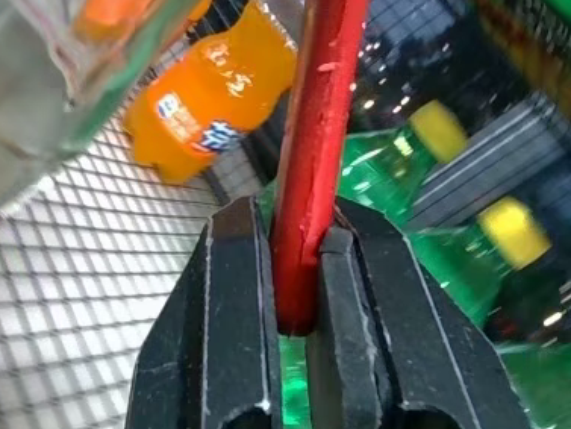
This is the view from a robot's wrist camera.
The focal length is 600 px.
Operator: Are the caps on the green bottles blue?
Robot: No, the caps on the green bottles are yellow.
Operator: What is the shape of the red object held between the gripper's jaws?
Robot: Long and rod-like
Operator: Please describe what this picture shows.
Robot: A dark gripper holds a red object above a wire mesh surface, with an orange bottle and several green bottles in the background.
Operator: Depth order question: does point (206,79) come after the spot seen at (336,53) going away from the camera? Return a boolean.
Robot: True
